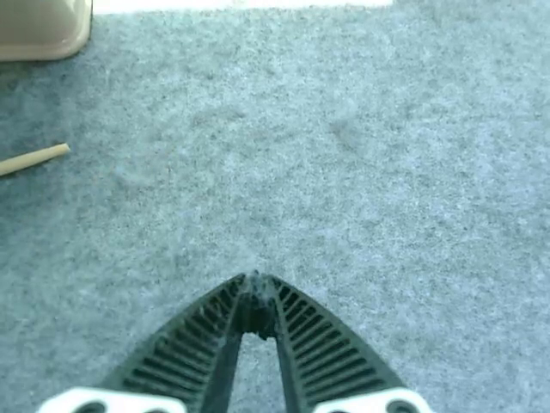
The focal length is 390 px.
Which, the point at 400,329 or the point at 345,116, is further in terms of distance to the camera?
the point at 345,116

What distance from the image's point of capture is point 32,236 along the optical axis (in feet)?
0.535

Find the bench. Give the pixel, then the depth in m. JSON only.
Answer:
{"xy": [387, 172], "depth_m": 0.193}

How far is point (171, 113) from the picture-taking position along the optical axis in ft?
0.638

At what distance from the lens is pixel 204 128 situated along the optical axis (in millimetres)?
193

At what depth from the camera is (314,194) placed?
184 millimetres

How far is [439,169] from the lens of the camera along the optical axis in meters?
0.196

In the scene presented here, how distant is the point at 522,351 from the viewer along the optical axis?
16.4 centimetres

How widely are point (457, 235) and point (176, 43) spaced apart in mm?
177

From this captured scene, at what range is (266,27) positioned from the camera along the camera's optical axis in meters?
0.224

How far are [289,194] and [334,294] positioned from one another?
5.0cm

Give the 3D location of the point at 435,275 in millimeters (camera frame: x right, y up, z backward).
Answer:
(67, -31, -174)

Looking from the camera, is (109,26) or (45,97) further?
(109,26)

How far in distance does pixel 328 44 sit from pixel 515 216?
13.5 centimetres

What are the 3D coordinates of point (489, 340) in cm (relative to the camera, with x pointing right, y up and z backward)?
(8.6, -5.7, -16.5)

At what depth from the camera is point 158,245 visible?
0.548 ft

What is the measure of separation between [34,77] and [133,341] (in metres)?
0.142

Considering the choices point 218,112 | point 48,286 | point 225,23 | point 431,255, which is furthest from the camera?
point 225,23
